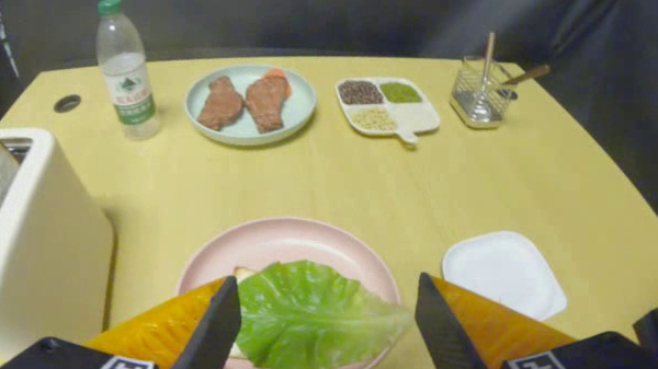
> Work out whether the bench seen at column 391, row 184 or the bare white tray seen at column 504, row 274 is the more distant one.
bench
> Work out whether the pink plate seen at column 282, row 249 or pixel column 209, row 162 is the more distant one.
pixel column 209, row 162
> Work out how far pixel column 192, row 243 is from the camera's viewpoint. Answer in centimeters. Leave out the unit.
37.8
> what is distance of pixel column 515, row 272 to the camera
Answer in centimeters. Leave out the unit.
36.3
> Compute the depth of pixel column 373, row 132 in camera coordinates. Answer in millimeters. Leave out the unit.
531
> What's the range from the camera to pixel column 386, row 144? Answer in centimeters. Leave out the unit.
53.2
